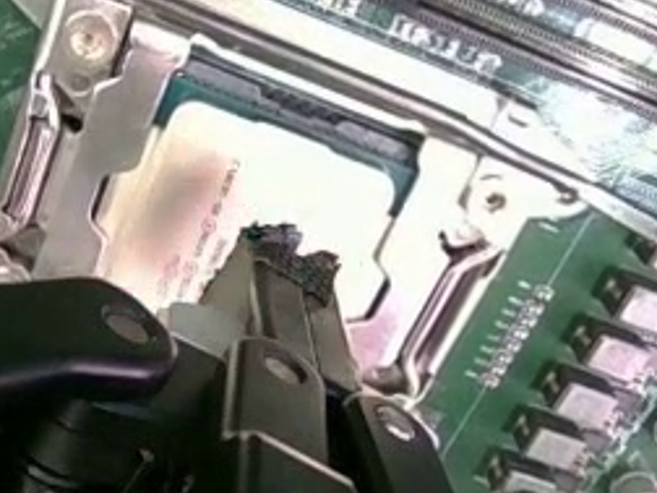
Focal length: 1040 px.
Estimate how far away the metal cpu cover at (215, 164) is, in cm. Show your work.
True span ≈ 8.3 cm
Endpoints: (23, 113), (509, 244)
Apparent span = √((509 - 23)² + (244 - 113)²) = 503 px
Distance from the camera = focal length × true span / apparent span = 1040 × 8.3 / 503 = 17.2 cm
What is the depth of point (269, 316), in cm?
14.5
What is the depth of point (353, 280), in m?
0.175
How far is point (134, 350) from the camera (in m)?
0.112
